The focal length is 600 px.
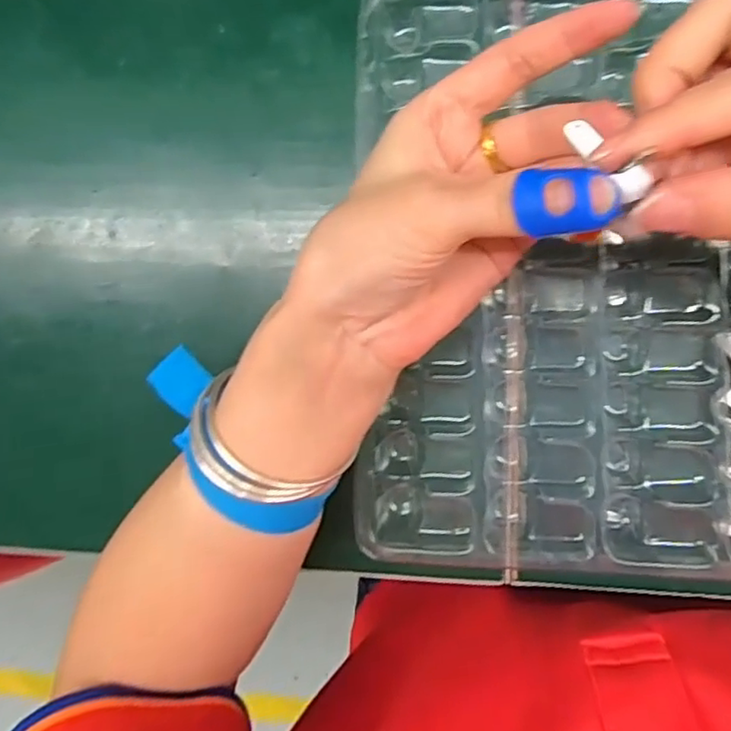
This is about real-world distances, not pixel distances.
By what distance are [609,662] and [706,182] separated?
171 millimetres

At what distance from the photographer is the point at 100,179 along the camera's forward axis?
0.31 meters

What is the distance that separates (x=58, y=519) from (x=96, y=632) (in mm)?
162

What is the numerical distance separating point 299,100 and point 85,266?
0.13 m

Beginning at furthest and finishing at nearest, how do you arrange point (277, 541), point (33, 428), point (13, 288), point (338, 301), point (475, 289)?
point (33, 428) → point (13, 288) → point (277, 541) → point (475, 289) → point (338, 301)

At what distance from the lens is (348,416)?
225mm

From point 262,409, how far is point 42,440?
23.7 cm

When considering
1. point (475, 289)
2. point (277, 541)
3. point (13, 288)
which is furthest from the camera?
point (13, 288)

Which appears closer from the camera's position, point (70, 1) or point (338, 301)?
point (338, 301)

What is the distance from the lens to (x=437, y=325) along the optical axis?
0.21 m

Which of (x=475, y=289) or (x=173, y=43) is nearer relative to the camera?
(x=475, y=289)

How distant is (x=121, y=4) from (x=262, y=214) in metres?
0.13

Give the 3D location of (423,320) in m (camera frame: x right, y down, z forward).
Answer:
(0.020, -0.016, 0.205)

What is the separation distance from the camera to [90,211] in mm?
308

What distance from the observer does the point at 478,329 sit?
252mm

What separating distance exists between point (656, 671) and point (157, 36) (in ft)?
1.13

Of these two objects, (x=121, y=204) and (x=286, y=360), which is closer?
(x=286, y=360)

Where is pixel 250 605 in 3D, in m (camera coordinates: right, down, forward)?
(-0.046, 0.096, 0.283)

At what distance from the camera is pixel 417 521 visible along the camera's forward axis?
287 millimetres

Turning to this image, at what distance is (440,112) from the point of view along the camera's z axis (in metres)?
0.19

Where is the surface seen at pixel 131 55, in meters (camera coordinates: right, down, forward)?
(-0.118, -0.157, 0.295)

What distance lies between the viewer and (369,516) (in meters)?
0.28

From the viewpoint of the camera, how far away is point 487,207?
0.16m
